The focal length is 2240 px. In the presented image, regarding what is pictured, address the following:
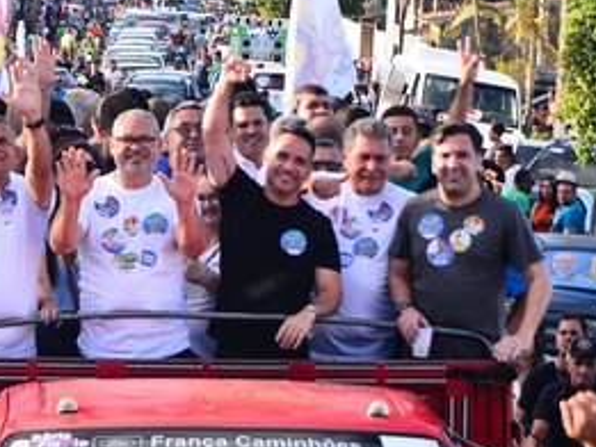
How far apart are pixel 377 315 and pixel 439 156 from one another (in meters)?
0.71

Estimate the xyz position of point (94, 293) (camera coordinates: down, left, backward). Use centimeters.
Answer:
(27, 78, -861)

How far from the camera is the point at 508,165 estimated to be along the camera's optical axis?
25.0 metres

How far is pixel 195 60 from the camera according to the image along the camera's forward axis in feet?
231

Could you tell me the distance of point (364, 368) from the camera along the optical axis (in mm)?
7833

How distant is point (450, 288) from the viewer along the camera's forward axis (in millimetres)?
9117

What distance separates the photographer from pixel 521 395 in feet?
39.0

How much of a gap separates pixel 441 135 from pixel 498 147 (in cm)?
1749

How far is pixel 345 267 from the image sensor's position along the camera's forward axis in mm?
9168

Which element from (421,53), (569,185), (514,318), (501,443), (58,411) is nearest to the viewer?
(58,411)

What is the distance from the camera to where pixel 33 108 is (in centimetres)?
906

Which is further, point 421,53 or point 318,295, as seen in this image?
point 421,53

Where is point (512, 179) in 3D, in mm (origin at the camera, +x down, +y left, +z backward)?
(-468, -2236, -23544)

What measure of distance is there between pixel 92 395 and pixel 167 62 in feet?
186

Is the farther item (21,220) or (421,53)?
(421,53)

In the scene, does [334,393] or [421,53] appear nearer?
[334,393]

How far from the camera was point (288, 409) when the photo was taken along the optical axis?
666cm

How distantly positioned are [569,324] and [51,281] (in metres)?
4.50

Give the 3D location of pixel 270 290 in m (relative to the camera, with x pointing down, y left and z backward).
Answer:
(0.26, 0.11, -8.67)

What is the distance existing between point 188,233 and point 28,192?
2.21 feet

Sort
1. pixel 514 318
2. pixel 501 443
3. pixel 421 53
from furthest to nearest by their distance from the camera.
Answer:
pixel 421 53
pixel 514 318
pixel 501 443

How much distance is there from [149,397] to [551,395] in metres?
5.09

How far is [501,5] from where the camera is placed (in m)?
65.0
